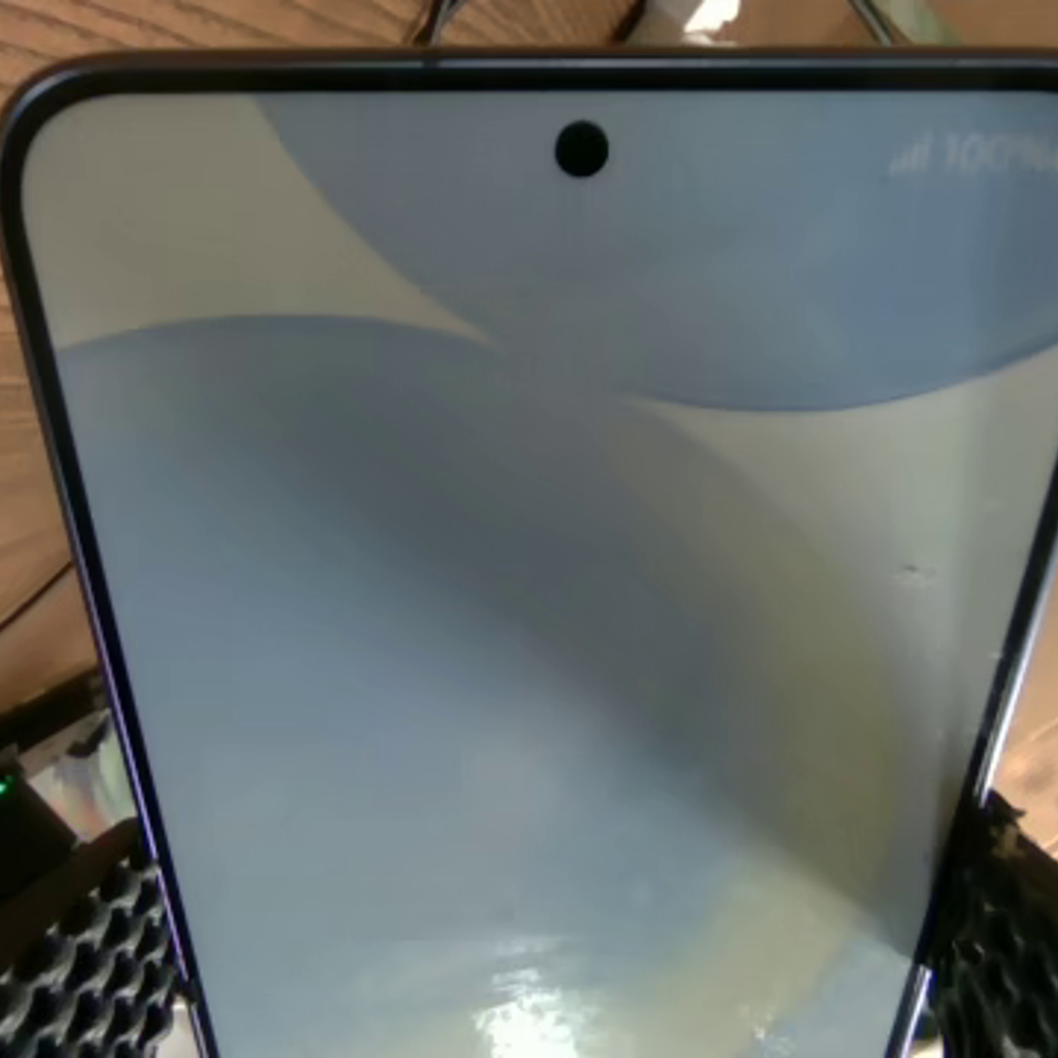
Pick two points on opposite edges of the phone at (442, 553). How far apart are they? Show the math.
Actual span: about 7.5 cm
Edges: (77, 553), (1053, 553)
Apparent span = 1053 - 77 = 976 px
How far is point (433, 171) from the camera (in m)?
0.062
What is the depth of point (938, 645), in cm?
7.6
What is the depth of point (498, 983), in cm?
9.4
